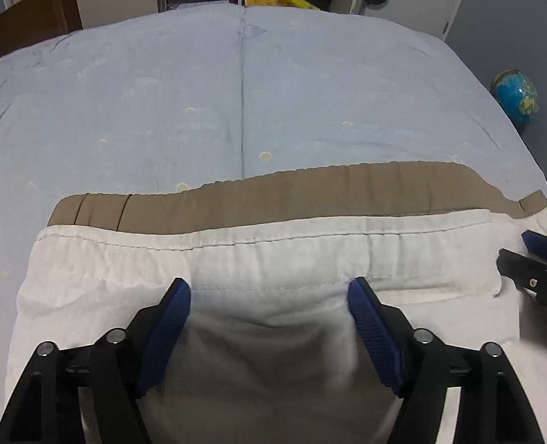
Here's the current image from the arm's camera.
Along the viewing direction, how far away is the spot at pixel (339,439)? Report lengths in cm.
8.7

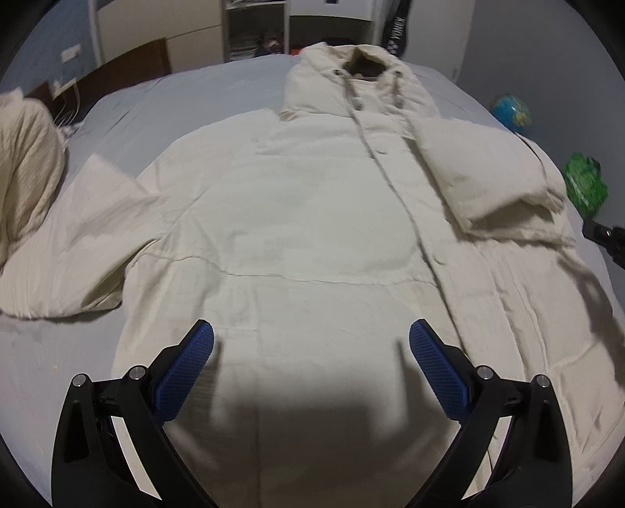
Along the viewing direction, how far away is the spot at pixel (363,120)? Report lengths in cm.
26.3

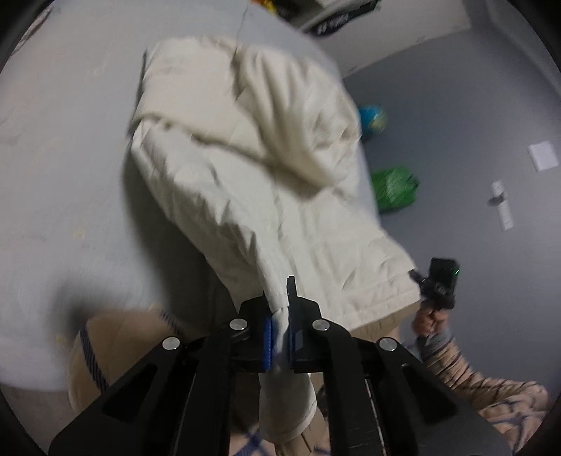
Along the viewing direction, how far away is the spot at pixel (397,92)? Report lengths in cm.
153.5

